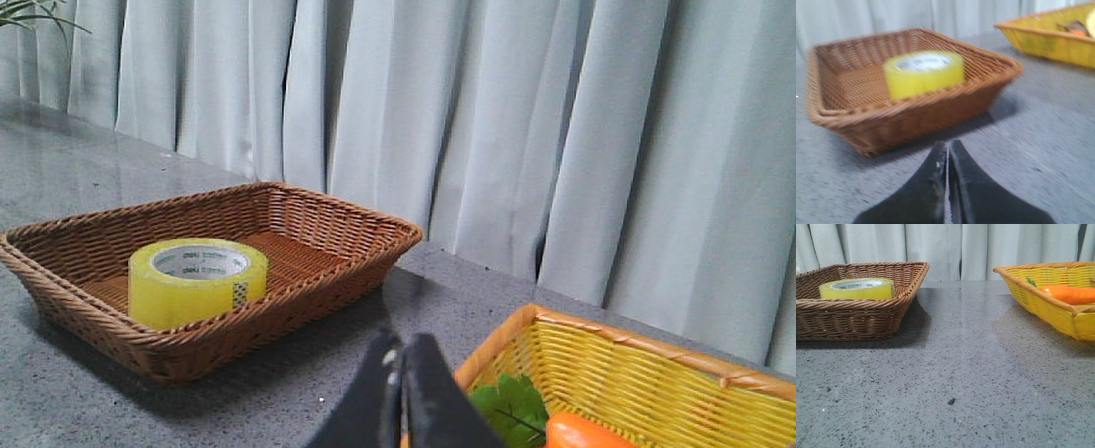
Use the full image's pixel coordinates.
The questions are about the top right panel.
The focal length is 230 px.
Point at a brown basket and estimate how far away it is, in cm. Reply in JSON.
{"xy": [936, 105], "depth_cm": 22.6}
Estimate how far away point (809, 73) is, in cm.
29.7
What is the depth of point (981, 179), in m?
0.075
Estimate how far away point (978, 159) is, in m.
0.235
